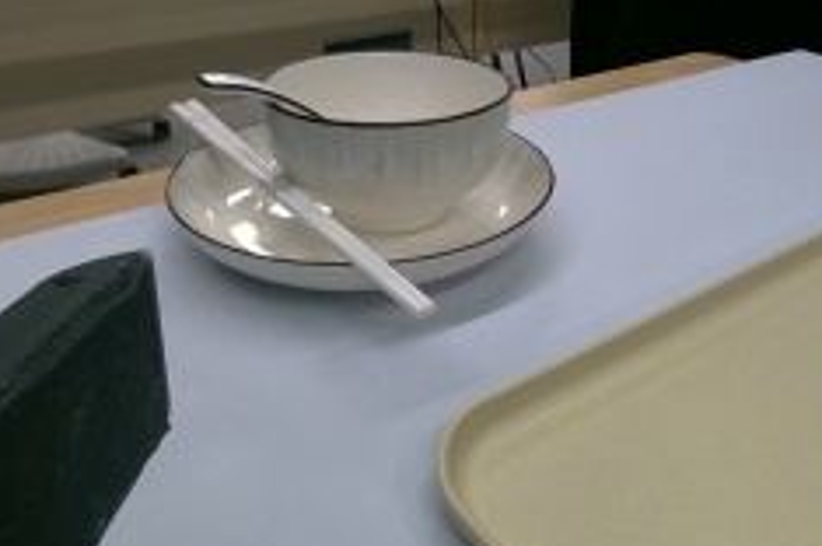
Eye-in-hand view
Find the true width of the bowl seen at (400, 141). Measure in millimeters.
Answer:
101 millimeters.
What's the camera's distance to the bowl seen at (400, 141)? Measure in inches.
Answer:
11.9 inches.
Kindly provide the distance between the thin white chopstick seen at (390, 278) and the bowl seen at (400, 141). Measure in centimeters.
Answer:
6.2 centimeters.
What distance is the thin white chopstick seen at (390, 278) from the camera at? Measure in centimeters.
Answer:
26.9 centimeters.
